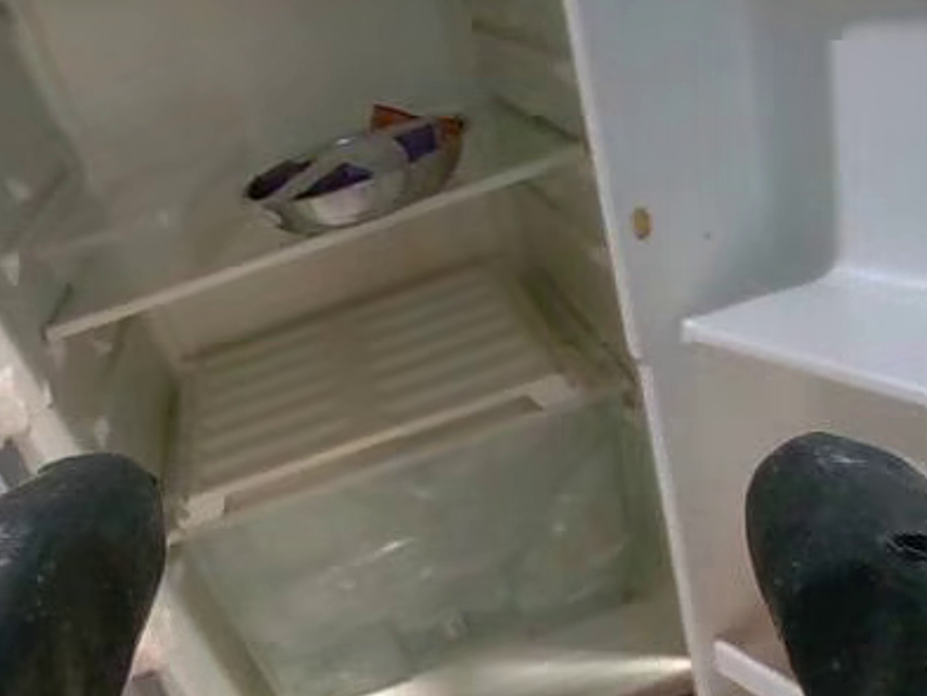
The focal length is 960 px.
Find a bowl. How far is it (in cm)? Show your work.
Position in the image: (350, 166)
Edges: (263, 209), (460, 143)
Size in the image = sqrt((460 - 263)**2 + (209 - 143)**2) = 208 px
Real size ~ 13.5 cm
Depth = focal length * real size / size in the image = 960 * 13.5 / 208 = 62.3 cm
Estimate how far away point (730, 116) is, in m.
0.422
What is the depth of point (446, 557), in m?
0.783
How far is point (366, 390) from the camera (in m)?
0.785
